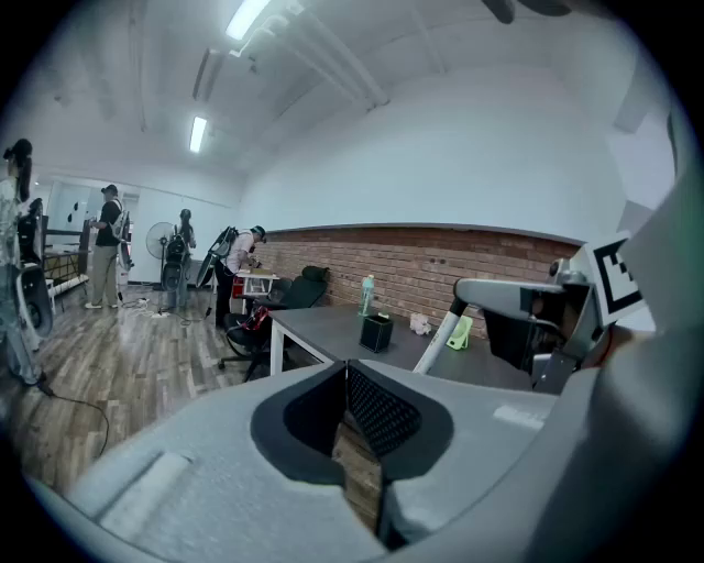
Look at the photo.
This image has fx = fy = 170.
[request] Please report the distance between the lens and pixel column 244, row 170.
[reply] Roughly 352.8 cm from the viewpoint.
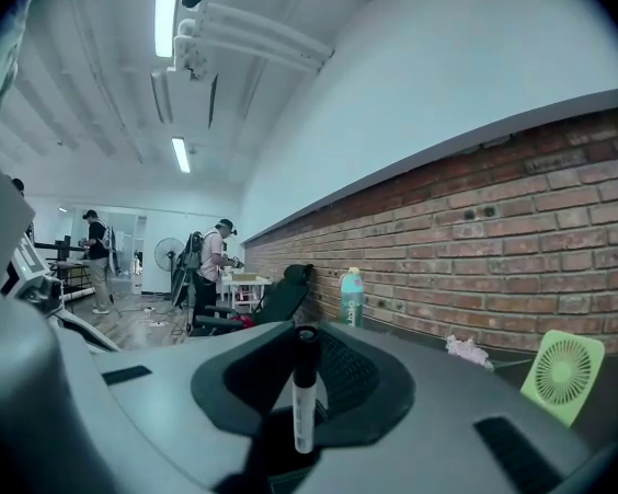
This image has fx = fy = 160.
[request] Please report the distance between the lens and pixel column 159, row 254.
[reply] Roughly 318.3 cm from the viewpoint.
